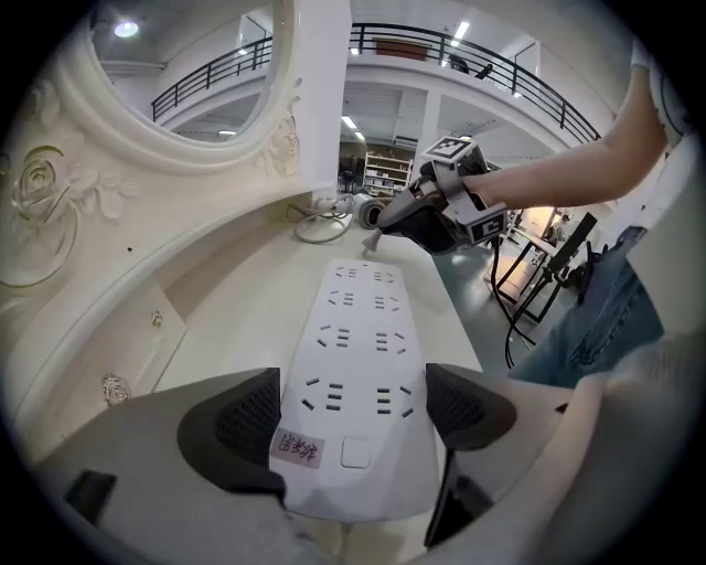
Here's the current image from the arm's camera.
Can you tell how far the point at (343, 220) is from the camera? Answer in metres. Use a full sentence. The distance from the camera to the point at (343, 220) is 0.442 metres.
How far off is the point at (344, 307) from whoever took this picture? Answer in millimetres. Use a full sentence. The point at (344, 307) sits 130 millimetres from the camera.
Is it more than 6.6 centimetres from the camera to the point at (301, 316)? yes
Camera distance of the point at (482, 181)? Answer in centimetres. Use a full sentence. The point at (482, 181) is at a depth of 16.1 centimetres.
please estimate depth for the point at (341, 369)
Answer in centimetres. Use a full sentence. From where the picture was taken, the point at (341, 369) is about 9.7 centimetres away.
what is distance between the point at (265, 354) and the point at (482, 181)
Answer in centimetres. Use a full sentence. The straight-line distance between the point at (265, 354) and the point at (482, 181) is 30.8 centimetres.
